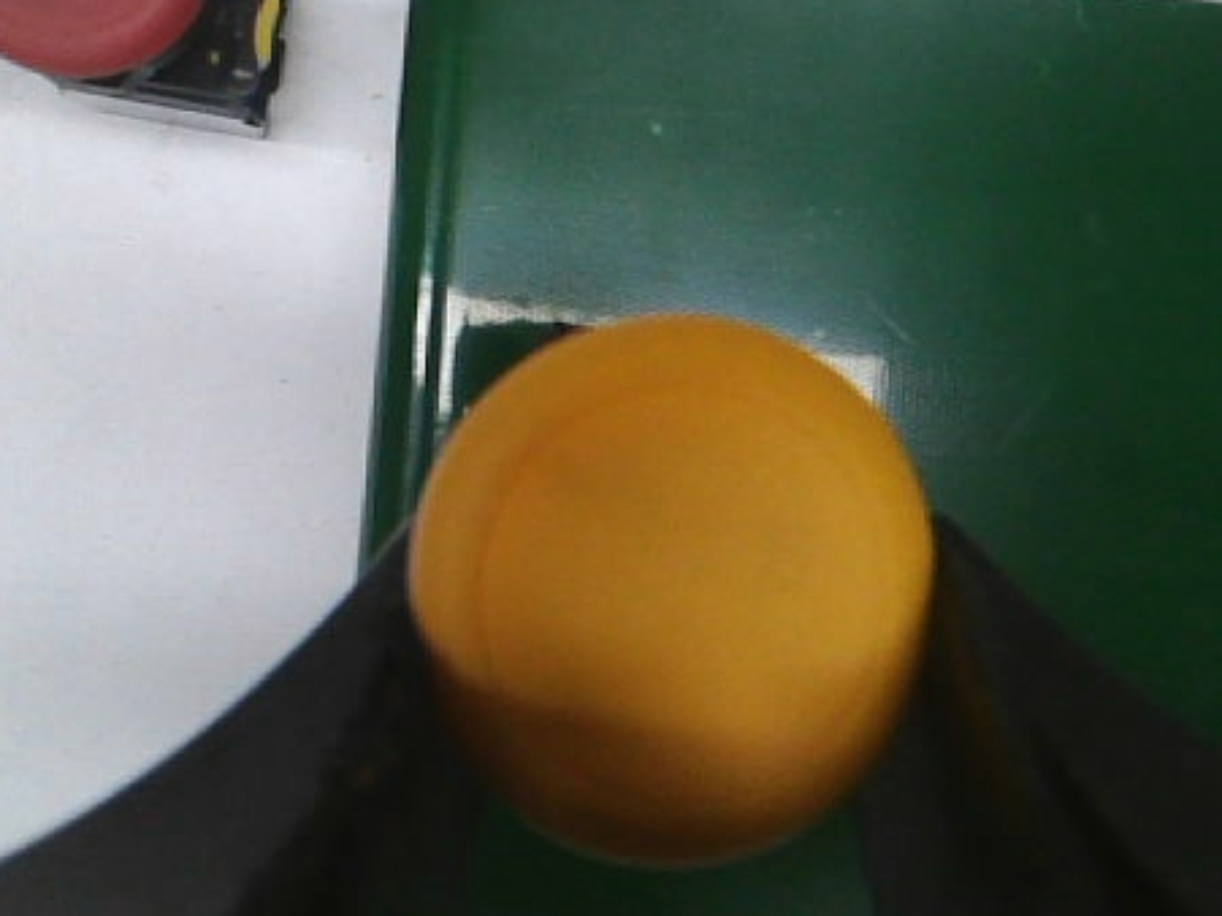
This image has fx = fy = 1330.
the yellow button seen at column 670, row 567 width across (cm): 4.1
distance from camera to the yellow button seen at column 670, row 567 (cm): 10.2
